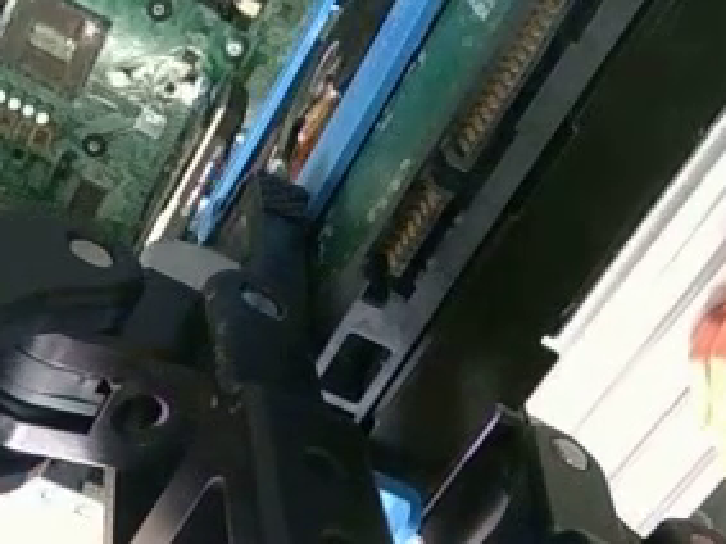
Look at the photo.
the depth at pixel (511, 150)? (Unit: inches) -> Close to 4.9 in.
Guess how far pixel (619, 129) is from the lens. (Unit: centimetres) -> 12.3 cm, roughly.
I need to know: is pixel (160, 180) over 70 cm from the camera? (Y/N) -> N
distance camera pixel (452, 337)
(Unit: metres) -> About 0.133 m.
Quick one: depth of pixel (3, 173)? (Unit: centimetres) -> Depth: 50.3 cm.
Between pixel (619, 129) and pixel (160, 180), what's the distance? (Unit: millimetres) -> Approximately 407 mm.
